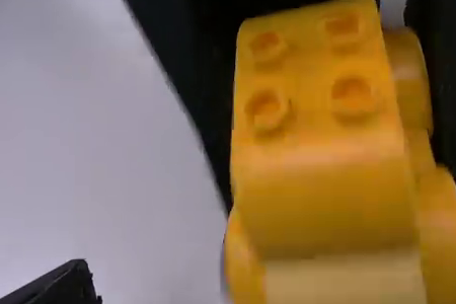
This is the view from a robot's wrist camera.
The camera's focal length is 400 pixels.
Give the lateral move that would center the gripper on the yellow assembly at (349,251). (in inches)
right 0.5 inches
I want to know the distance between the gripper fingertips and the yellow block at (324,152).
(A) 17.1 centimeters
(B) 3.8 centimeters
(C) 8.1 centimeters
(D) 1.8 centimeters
(B) 3.8 centimeters
